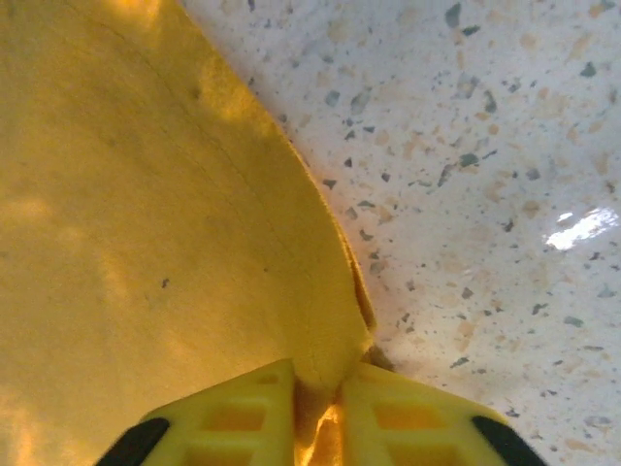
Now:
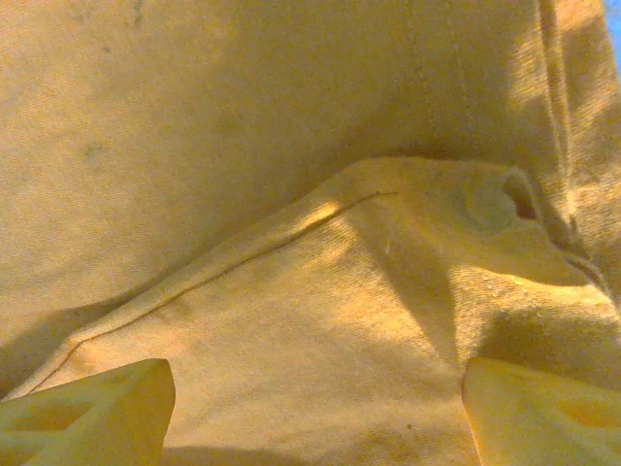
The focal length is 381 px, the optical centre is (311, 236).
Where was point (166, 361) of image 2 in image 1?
on the gripper
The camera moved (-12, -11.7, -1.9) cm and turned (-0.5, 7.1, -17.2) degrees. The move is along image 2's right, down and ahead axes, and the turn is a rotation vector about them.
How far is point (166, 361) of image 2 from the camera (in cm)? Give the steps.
Match in image 1: it moves with the camera, so can't triangulate
Depth by eye ≈ 9.2 cm
